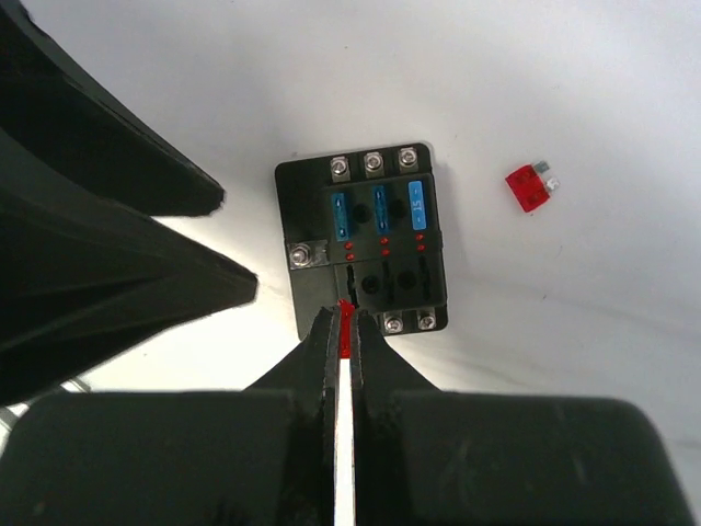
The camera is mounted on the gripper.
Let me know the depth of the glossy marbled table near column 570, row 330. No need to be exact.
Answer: Roughly 8 in
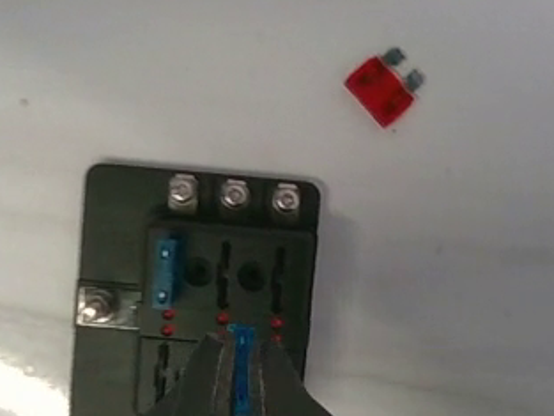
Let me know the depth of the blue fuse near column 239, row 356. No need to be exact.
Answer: Roughly 5 in
